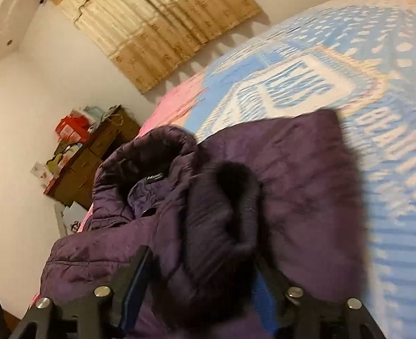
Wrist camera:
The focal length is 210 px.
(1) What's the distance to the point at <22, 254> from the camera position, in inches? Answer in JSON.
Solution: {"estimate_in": 44.5}
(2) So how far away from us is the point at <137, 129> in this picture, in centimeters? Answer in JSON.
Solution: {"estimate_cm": 225.4}
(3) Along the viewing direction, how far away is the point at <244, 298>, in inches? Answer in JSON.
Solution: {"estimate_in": 3.9}
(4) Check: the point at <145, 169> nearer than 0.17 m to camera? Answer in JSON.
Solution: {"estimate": false}
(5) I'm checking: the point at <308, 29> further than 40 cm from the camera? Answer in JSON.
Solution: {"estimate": true}
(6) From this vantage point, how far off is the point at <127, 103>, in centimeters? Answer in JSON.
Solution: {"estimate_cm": 219.4}
